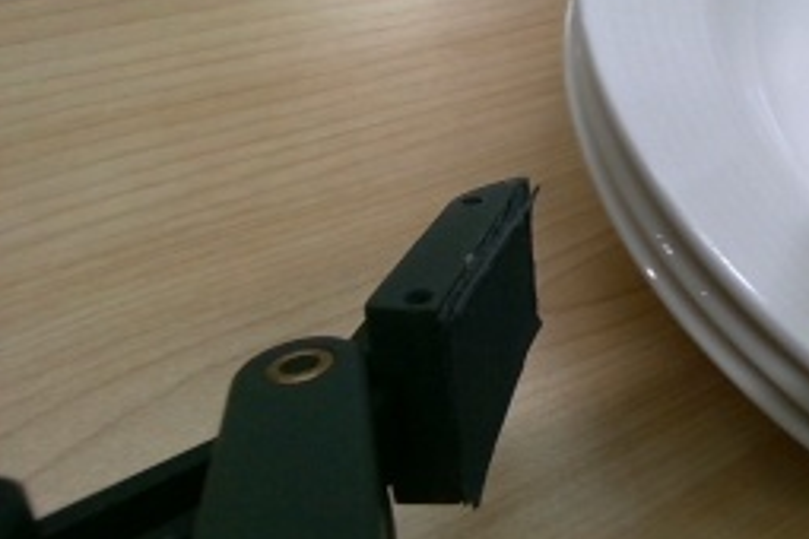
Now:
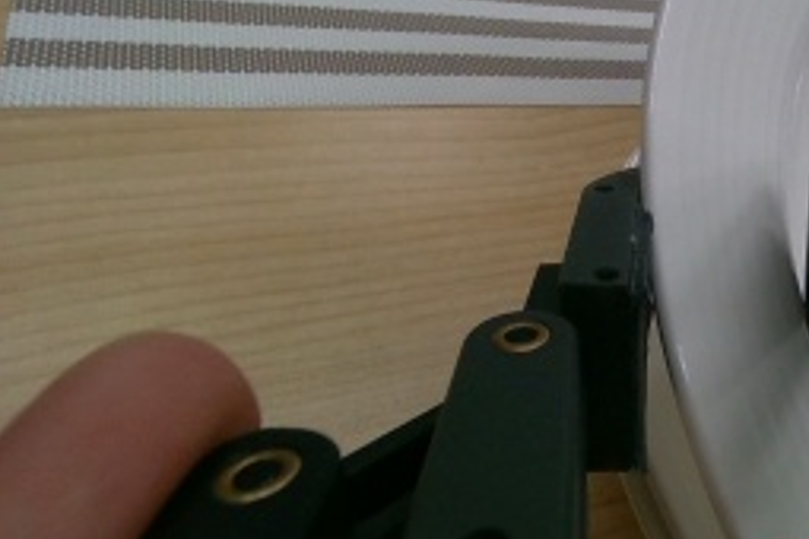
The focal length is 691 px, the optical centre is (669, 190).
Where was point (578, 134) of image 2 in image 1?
out of view
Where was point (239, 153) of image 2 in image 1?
[190, 17]
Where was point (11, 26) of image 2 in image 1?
out of view
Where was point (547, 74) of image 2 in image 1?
out of view
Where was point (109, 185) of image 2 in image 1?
[61, 63]
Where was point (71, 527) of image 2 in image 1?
out of view
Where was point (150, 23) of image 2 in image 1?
out of view
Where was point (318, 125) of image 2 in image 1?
out of view
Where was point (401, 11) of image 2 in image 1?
out of view
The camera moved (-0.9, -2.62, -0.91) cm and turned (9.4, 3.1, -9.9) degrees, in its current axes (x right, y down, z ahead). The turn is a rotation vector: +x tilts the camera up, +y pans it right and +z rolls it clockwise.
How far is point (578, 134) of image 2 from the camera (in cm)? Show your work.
Match in image 1: out of view, so can't triangulate
Depth by eye ≈ 23.2 cm
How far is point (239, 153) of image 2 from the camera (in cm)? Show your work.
Match in image 1: (190, 17)
Lens distortion: small
Corrected for the turn = (190, 17) rotated by (-9.4, -3.1, 9.9) degrees = (180, 47)
Shift in y = 47 − 153 = -106 px
Pixels from centre = 47 − 190 = -143 px
Depth = (focal length × move down − pixels from centre × move ahead) ÷ shift = (691 × (-2.62) − (-143) × (-0.91)) ÷ (-106) = (-1810.42 − 130.13) ÷ (-106) = -1940.55 ÷ (-106) = 18.3 cm
